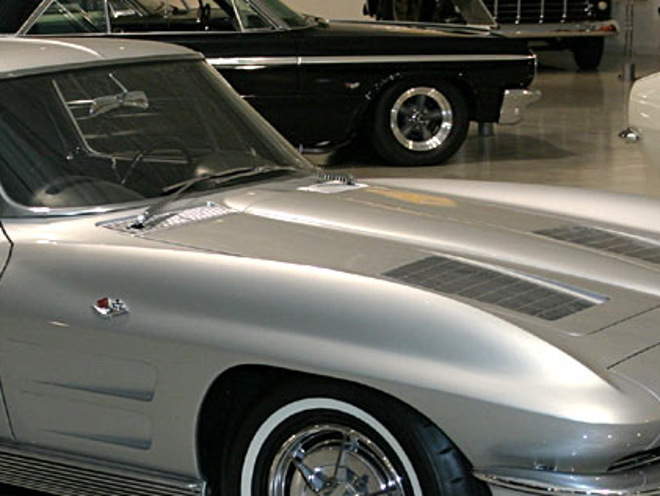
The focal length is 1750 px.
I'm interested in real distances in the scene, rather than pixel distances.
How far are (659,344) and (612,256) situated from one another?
62cm

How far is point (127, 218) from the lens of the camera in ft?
14.5

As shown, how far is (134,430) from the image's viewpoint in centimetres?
412

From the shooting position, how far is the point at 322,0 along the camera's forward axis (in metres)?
24.7

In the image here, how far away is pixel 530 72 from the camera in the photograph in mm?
12393

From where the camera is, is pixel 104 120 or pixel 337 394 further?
pixel 104 120

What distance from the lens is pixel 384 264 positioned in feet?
13.4

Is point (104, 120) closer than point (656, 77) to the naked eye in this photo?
Yes

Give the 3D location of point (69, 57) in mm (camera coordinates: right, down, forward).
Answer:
(-730, -535, 4927)

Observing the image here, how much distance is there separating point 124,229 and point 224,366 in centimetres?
59

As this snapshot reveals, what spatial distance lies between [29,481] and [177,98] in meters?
1.27

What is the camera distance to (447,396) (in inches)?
143

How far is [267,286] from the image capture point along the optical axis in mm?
3970

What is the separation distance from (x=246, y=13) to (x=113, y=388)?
7639 millimetres

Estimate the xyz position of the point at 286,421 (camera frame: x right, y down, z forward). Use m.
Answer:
(-0.10, 0.39, 3.92)

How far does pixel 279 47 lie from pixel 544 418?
8.18 metres

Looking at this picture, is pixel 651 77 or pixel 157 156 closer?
pixel 157 156

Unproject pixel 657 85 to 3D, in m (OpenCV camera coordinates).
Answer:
(1.61, -0.79, 8.84)

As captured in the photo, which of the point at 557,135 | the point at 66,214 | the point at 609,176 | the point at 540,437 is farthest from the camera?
the point at 557,135

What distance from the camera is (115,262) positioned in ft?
13.8

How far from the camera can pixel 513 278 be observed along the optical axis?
4.12m

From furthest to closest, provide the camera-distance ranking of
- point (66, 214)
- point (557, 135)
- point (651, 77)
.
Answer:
point (557, 135) > point (651, 77) > point (66, 214)

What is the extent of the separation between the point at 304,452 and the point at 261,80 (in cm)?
770
